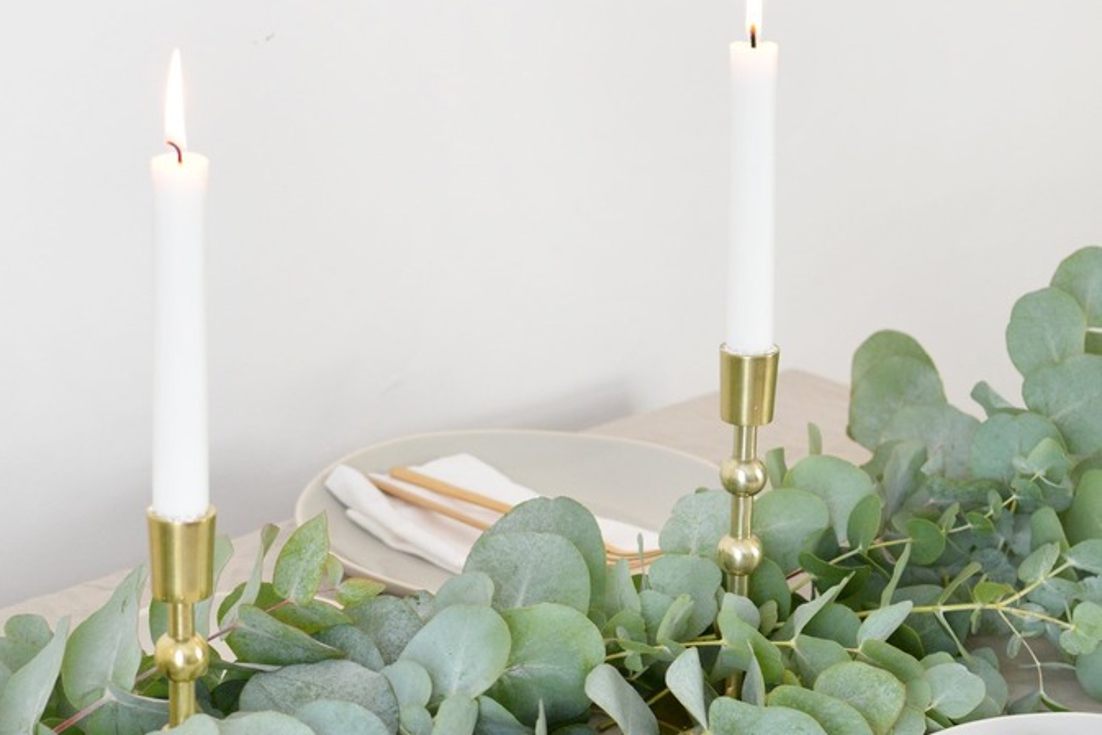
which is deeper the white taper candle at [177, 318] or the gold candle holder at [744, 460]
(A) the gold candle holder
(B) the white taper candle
(A)
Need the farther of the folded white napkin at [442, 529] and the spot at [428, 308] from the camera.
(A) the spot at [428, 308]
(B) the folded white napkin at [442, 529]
(A)
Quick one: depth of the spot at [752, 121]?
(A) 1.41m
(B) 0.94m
(A)
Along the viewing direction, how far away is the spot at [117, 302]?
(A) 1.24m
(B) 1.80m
(B)
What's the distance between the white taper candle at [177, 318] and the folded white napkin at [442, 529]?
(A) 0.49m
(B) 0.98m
(A)
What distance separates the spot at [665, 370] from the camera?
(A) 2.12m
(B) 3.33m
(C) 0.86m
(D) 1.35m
(A)
